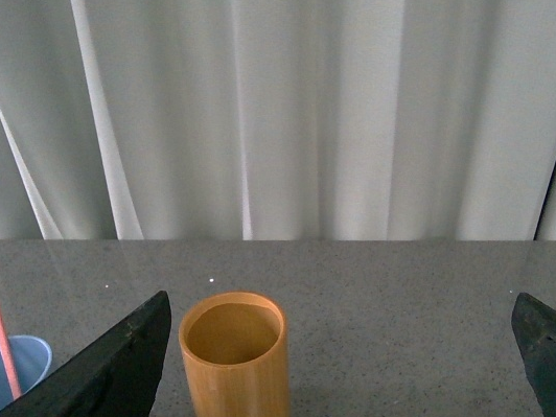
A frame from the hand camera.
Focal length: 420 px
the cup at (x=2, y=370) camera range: 13.8 inches
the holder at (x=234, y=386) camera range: 11.5 inches
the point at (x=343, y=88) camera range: 21.3 inches
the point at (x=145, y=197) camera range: 24.7 inches
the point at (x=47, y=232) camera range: 26.5 inches
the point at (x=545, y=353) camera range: 3.3 inches
